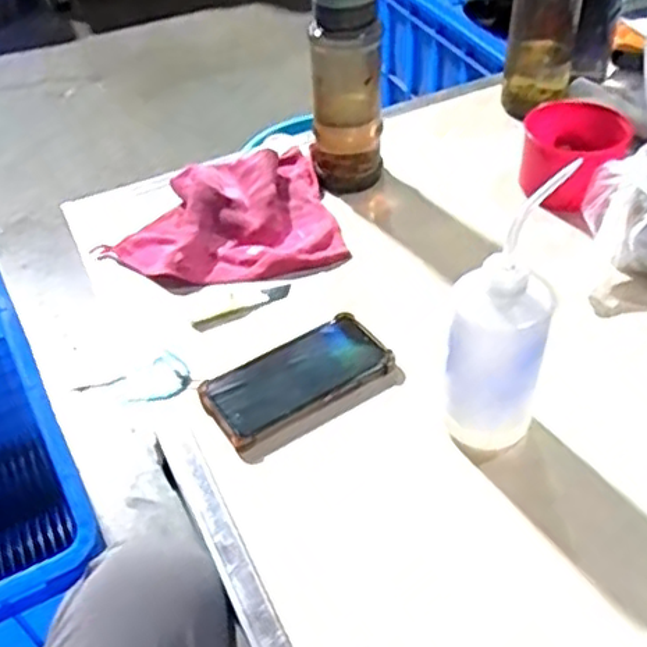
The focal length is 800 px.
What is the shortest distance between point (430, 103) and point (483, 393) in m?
0.541

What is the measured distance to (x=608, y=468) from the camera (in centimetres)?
60.3

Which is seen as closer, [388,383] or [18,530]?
[388,383]

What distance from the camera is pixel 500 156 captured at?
0.996 metres

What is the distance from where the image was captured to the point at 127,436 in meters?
1.253

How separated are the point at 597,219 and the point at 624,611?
0.380 m

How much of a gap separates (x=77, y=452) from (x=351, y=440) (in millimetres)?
758

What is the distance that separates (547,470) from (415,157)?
47.0cm

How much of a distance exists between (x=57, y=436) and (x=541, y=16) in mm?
703

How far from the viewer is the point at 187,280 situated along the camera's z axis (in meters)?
0.804

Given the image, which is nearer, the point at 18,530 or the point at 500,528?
the point at 500,528

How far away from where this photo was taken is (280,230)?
83.4 cm

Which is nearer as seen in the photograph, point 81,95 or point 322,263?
point 322,263

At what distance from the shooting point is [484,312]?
1.821 ft

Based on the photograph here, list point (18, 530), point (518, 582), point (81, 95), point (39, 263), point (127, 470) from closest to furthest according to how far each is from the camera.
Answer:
point (518, 582) → point (18, 530) → point (127, 470) → point (39, 263) → point (81, 95)

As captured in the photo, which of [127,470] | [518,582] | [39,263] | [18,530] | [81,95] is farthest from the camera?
[81,95]

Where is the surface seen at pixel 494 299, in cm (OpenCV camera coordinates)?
(11.6, -1.6, 55.2)

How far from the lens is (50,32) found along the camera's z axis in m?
2.497

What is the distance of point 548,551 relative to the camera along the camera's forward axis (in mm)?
594

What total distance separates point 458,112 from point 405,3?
2.345 feet

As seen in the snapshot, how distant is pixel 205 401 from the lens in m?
0.682

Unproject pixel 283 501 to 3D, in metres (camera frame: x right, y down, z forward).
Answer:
(-0.032, 0.138, 0.619)

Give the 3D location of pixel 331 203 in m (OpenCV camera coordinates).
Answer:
(0.009, -0.133, 0.888)
